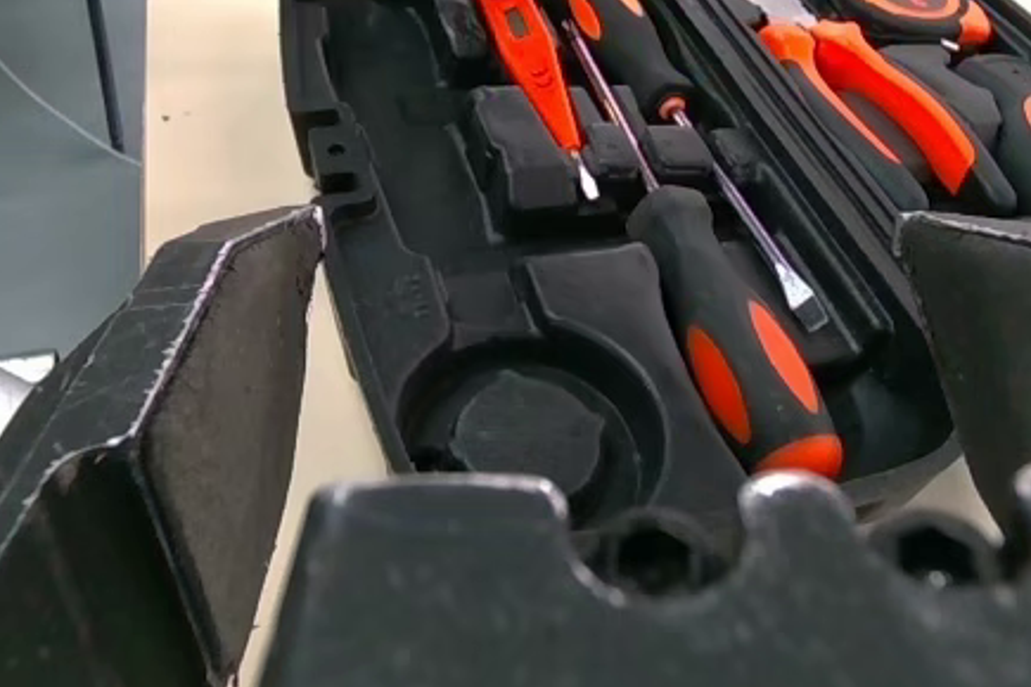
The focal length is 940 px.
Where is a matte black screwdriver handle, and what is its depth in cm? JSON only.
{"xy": [754, 380], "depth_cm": 21.0}
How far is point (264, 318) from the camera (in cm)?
8.2
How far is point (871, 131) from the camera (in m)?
0.29
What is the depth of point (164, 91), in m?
0.29
